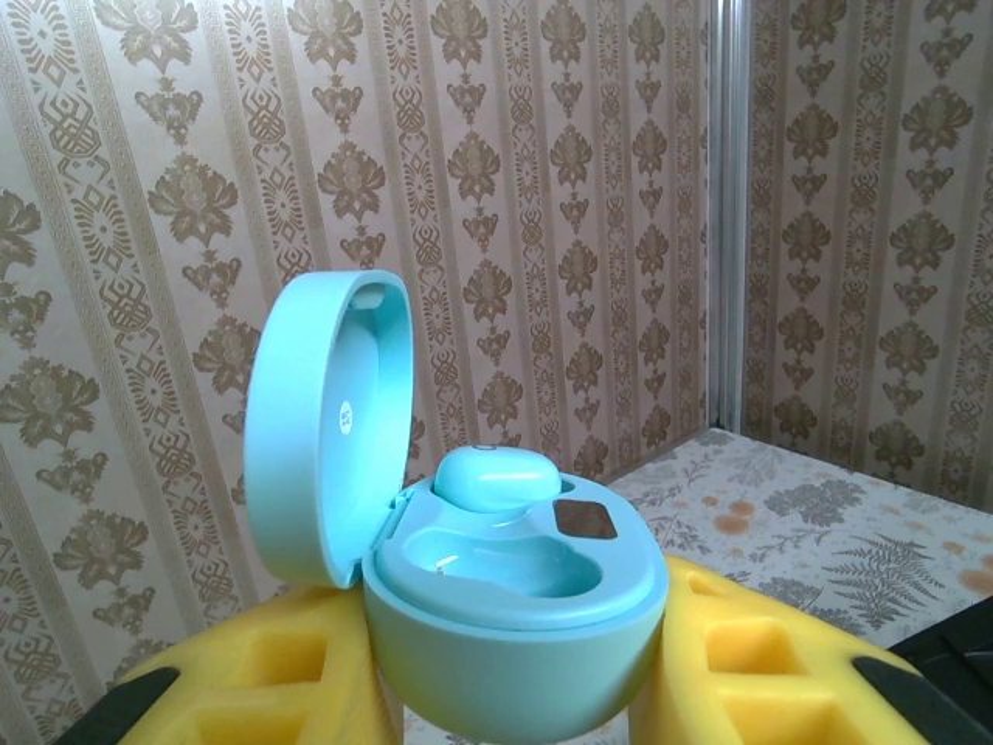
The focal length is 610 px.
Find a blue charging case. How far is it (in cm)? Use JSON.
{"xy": [512, 663], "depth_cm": 6.1}
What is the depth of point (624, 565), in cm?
7.4
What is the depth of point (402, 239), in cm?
62.1
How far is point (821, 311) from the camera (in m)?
0.838
